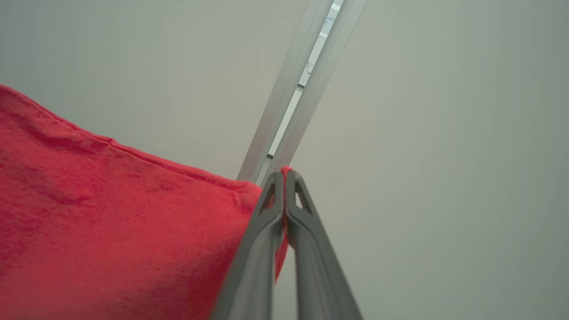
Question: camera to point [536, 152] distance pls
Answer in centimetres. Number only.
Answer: 39.5

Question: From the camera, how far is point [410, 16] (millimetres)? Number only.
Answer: 365

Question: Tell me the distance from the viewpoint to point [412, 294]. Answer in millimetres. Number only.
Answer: 518

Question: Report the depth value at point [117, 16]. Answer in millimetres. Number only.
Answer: 405

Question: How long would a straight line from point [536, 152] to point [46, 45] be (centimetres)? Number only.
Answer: 91.1

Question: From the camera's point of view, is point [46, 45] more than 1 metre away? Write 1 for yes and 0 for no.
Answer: 0

